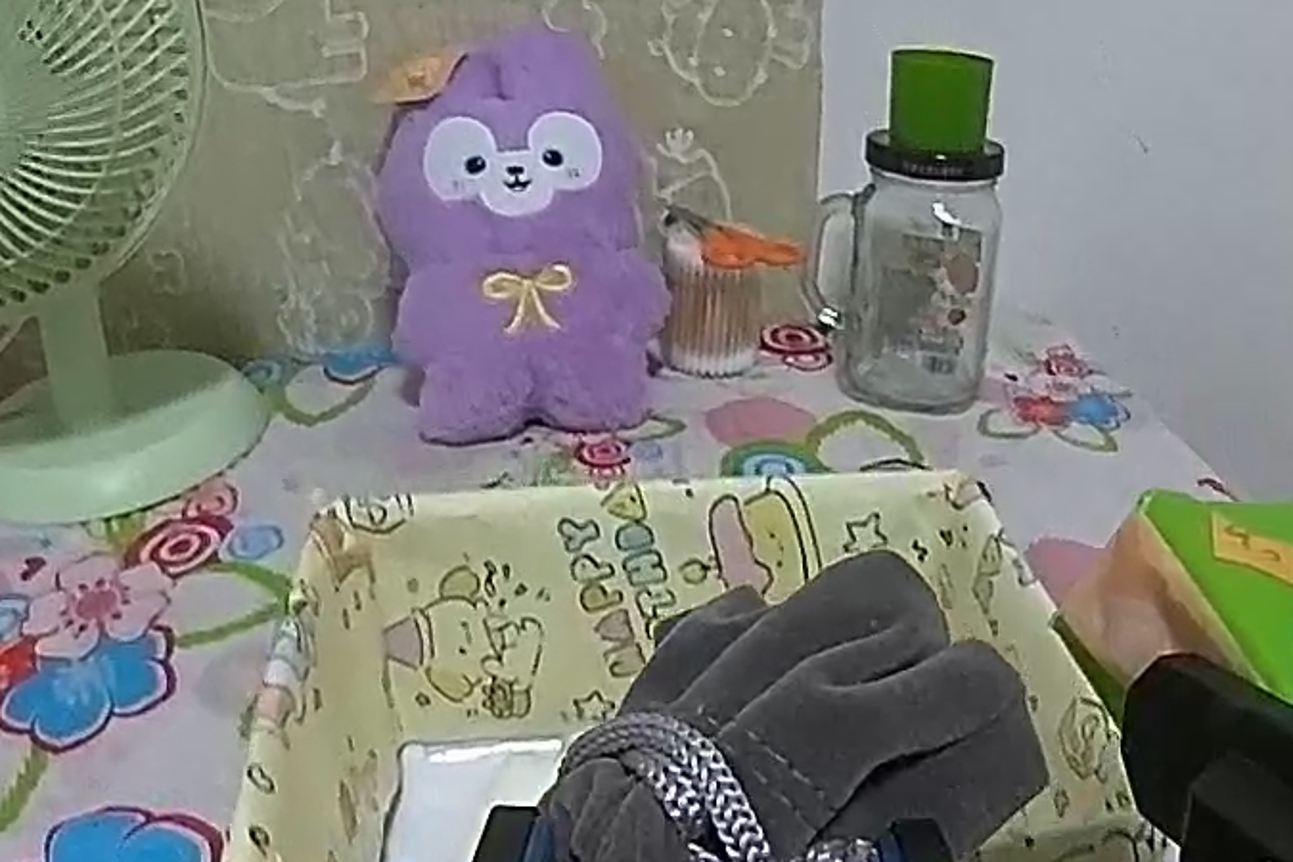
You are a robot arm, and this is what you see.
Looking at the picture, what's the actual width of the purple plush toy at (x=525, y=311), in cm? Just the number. 12.6
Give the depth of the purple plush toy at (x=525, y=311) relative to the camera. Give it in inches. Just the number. 22.1
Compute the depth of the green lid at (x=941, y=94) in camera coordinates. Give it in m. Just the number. 0.545
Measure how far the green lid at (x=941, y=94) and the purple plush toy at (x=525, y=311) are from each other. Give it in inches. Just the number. 9.1
